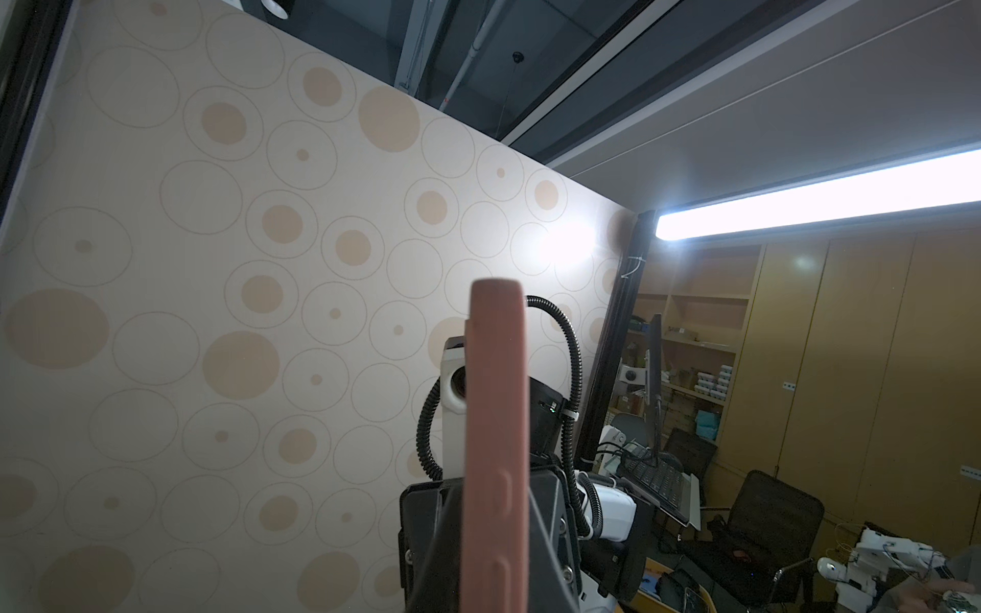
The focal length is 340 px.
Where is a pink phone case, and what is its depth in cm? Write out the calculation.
Position in the image: (495, 477)
Edges: (465, 445), (528, 446)
Size in pixels = √((528 − 465)² + (446 − 445)²) = 63 px
Actual size ≈ 1.2 cm
Distance from the camera = focal length × actual size / size in pixels = 340 × 1.2 / 63 = 6.5 cm
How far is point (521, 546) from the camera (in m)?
0.064
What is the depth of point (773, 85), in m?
1.665
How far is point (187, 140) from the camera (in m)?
0.514
